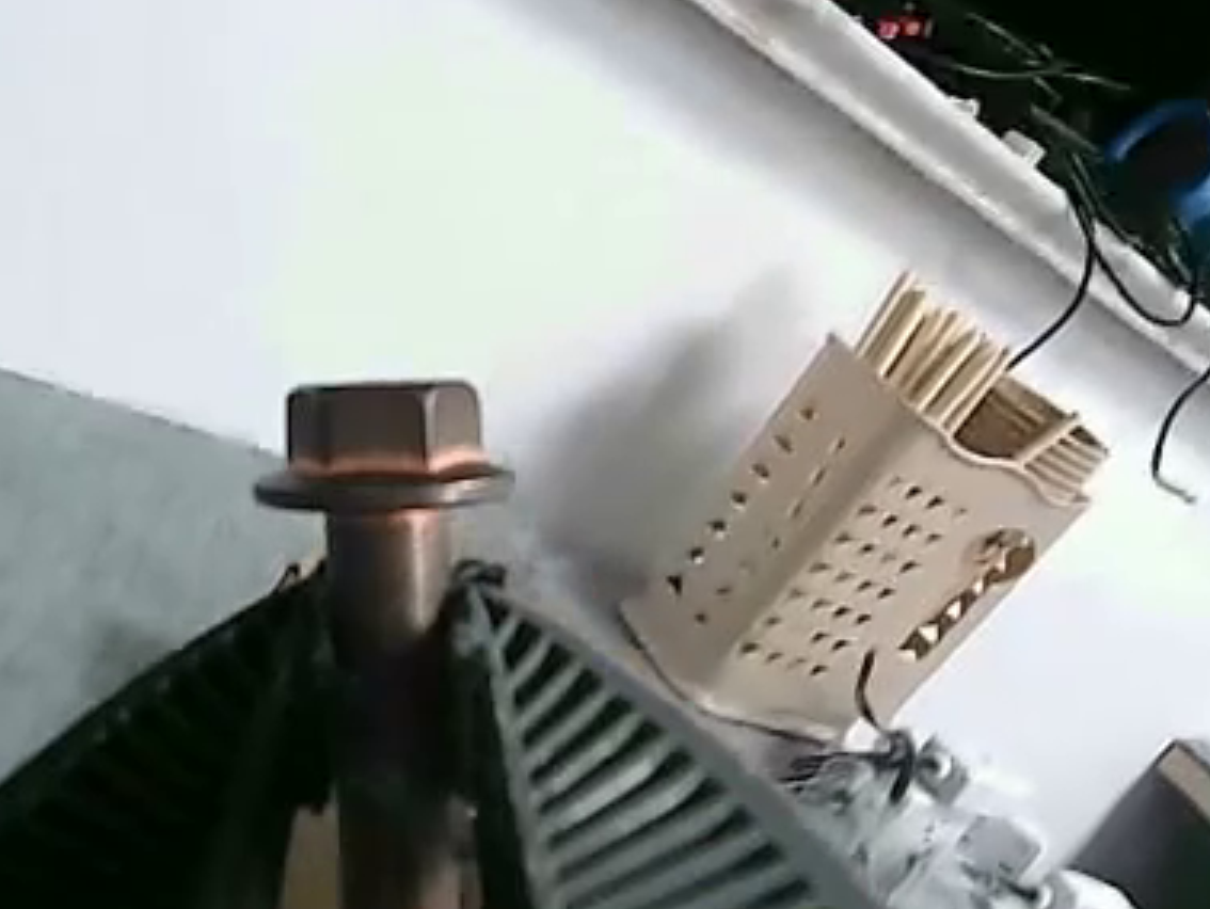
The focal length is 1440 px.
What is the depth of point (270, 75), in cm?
49.6
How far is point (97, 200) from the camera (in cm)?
49.2
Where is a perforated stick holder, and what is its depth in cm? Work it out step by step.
Pixel: (862, 536)
Opposite edges: (733, 713), (948, 435)
Span in the image = √((948 − 733)² + (713 − 435)²) = 351 px
Physical span ≈ 15.6 cm
Depth = focal length × physical span / span in the image = 1440 × 15.6 / 351 = 64.0 cm
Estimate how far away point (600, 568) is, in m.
0.710
